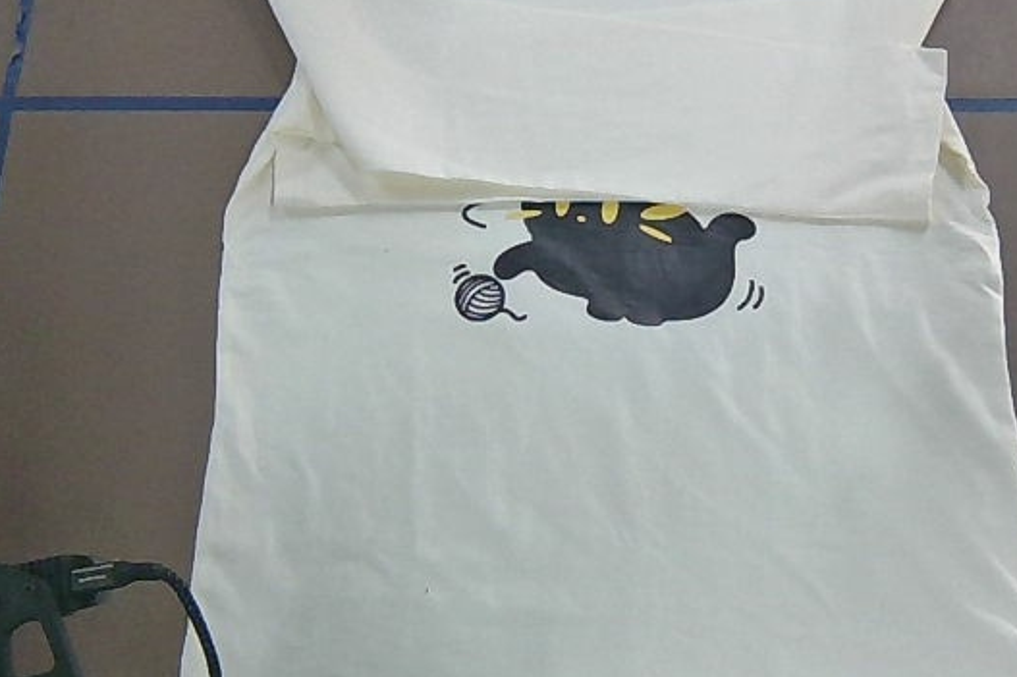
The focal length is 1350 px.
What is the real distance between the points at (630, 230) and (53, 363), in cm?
36.5
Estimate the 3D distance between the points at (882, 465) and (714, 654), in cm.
15.1
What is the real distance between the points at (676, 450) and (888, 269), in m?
0.178
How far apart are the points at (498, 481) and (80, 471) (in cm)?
25.1
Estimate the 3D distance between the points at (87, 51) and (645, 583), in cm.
51.3
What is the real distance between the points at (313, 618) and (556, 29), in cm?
40.6
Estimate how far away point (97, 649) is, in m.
0.769
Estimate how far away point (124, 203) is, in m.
0.866
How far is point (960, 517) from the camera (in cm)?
79.8
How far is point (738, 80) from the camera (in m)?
0.898
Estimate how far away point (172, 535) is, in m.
0.795
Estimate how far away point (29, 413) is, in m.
0.822
